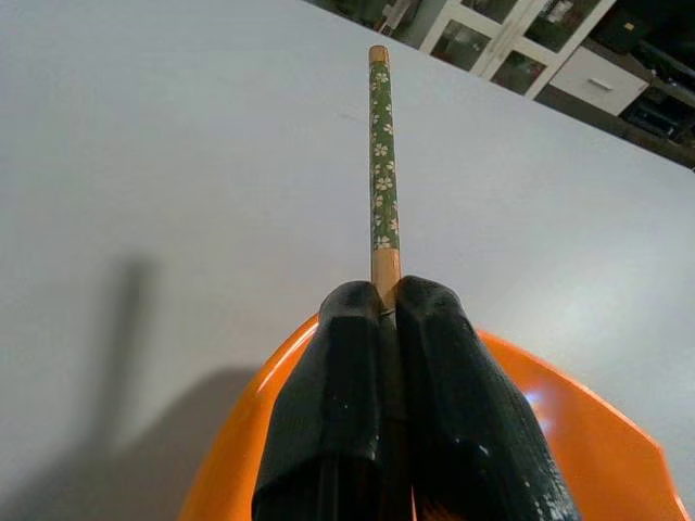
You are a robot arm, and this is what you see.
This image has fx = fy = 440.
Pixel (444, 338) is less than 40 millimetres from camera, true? No.
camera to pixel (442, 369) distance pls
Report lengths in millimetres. 66
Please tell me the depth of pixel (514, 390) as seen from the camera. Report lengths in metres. 0.066
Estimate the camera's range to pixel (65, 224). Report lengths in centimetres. 17.7
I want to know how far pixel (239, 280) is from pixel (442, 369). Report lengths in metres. 0.146
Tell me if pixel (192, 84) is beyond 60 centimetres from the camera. No.
